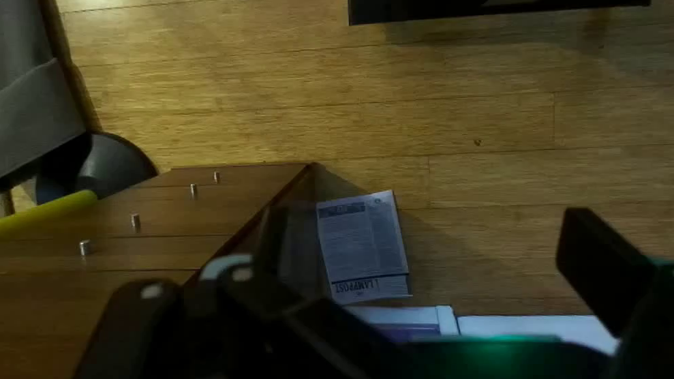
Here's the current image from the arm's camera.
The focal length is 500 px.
Seen from the camera, the printed packet located at [364, 248] lies at a depth of 839 millimeters.
Point [447, 276] is at a depth of 861 millimeters.
The image puts point [560, 174] at a depth of 804 millimeters.
The distance between the lens and point [578, 20] is 750 millimeters.
